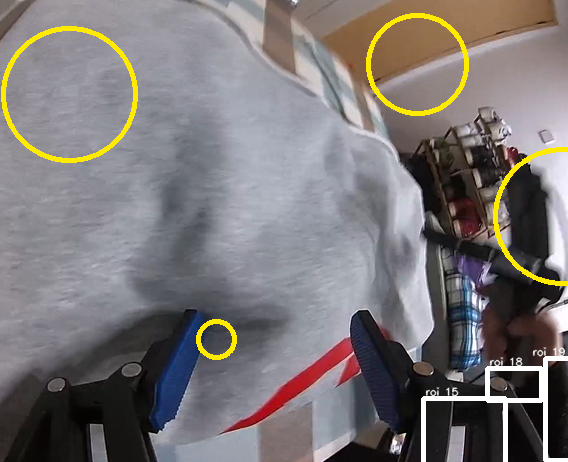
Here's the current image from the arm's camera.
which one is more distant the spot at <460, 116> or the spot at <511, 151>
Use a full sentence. Of the two, the spot at <460, 116> and the spot at <511, 151>, the farther is the spot at <460, 116>.
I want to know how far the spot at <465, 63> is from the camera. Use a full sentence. The distance from the camera to the spot at <465, 63> comes out to 64.9 inches.
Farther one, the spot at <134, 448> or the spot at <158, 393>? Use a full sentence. Comparing the spot at <158, 393> and the spot at <134, 448>, the more distant object is the spot at <158, 393>.
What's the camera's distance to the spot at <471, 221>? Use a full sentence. The image puts the spot at <471, 221> at a depth of 48.3 inches.
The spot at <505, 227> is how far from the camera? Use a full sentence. The camera depth at the spot at <505, 227> is 43.8 inches.
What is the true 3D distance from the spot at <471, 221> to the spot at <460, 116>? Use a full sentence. The spot at <460, 116> lies at a distance from the spot at <471, 221> of about 37.2 inches.
